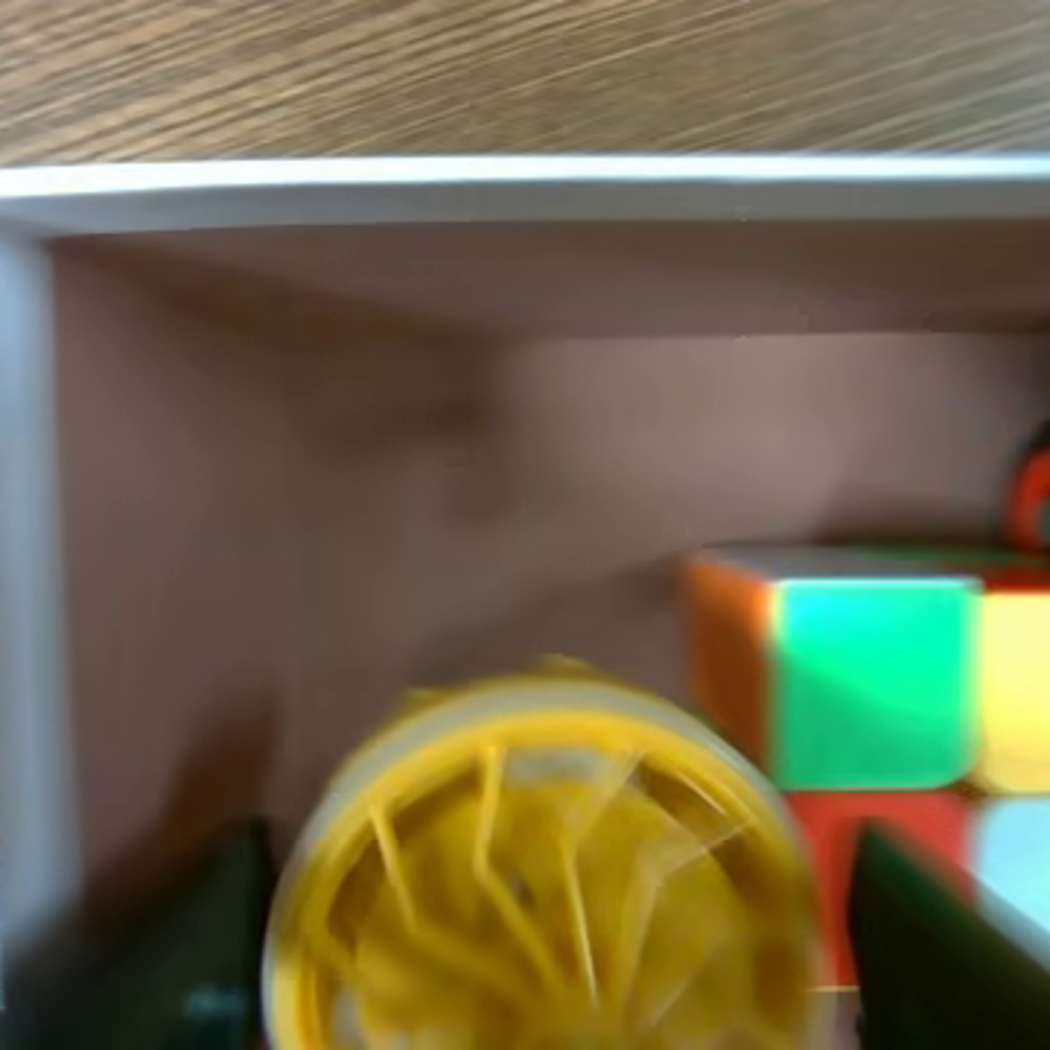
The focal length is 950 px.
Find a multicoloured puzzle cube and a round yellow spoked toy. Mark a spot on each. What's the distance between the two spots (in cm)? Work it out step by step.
Multicoloured puzzle cube: at (943, 686), depth ~ 10.6 cm
Round yellow spoked toy: at (546, 891), depth ~ 7.7 cm
Offset across the image ~ 4.5 cm
Depth offset = 10.6 - 7.7 = 2.9 cm
Distance = sqrt(offset across the image**2 + depth offset**2) = sqrt(4.5**2 + 2.9**2) = 5.4 cm
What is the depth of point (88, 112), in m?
0.149
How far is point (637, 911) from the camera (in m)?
0.078
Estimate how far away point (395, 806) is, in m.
0.078
